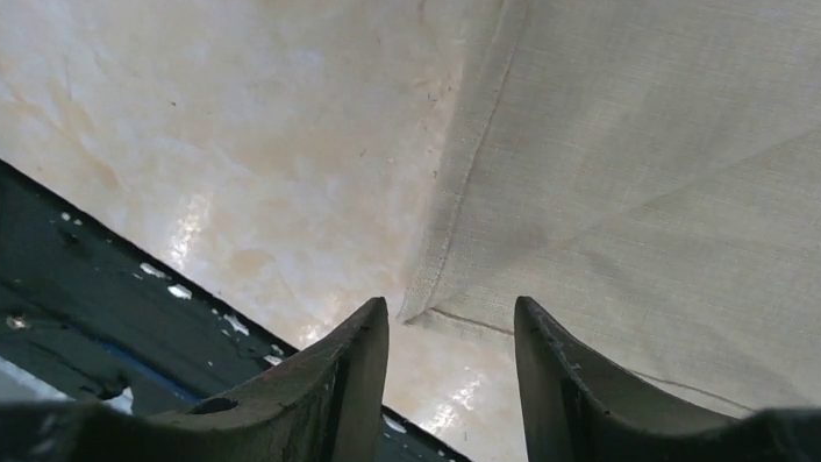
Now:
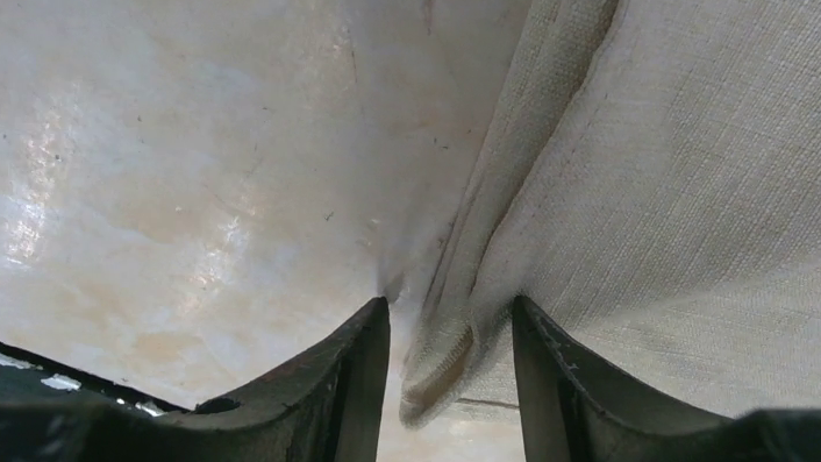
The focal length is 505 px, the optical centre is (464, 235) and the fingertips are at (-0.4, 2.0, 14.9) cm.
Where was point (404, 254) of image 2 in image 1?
[410, 181]
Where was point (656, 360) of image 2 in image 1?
[606, 284]
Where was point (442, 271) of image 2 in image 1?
[434, 205]
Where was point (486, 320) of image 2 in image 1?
[468, 244]
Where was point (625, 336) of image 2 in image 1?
[577, 261]
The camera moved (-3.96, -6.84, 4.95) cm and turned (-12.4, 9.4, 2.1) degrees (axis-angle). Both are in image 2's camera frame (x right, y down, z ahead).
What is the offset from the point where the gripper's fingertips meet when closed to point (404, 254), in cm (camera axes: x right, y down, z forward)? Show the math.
Same point in image 1: (410, 181)
Lens distortion: small
With the camera's turn undone = (410, 181) rotated by (12.4, -9.4, -2.1) degrees = (314, 66)
Parallax in y = 66 − 254 = -188 px
Pixels from centre = 66 − 235 = -169 px
Depth = (focal length × move down − pixels from centre × move ahead) ÷ parallax = (505 × (-6.84) − (-169) × 4.95) ÷ (-188) = (-3454.2 − (-836.55)) ÷ (-188) = -2617.65 ÷ (-188) = 13.9 cm
Right of the camera = (x − centre x) × depth ÷ focal length = (404 − 464) × 13.9 ÷ 505 = -1.7 cm
Down from the camera = (y − centre y) × depth ÷ focal length = (254 − 235) × 13.9 ÷ 505 = 0.5 cm
From the fingertips = (right, down, depth) − fingertips = (-1.7, 0.5, 13.9) − (-0.4, 2.0, 14.9) = (-1.3, -1.5, -1.0) cm
Between the fingers? maybe
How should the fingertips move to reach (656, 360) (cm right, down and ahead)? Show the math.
Same point in image 1: (606, 284)
Lens distortion: small
With the camera's turn undone = (606, 284) rotated by (12.4, -9.4, -2.1) degrees = (520, 171)
Parallax in y = 171 − 360 = -189 px
Pixels from centre = 171 − 235 = -64 px
Depth = (focal length × move down − pixels from centre × move ahead) ÷ parallax = (505 × (-6.84) − (-64) × 4.95) ÷ (-189) = (-3454.2 − (-316.8)) ÷ (-189) = -3137.4 ÷ (-189) = 16.6 cm
Right of the camera = (x − centre x) × depth ÷ focal length = (656 − 464) × 16.6 ÷ 505 = 6.3 cm
Down from the camera = (y − centre y) × depth ÷ focal length = (360 − 235) × 16.6 ÷ 505 = 4.1 cm
From the fingertips = (right, down, depth) − fingertips = (6.3, 4.1, 16.6) − (-0.4, 2.0, 14.9) = (6.7, 2.1, 1.7) cm
Between the fingers? no
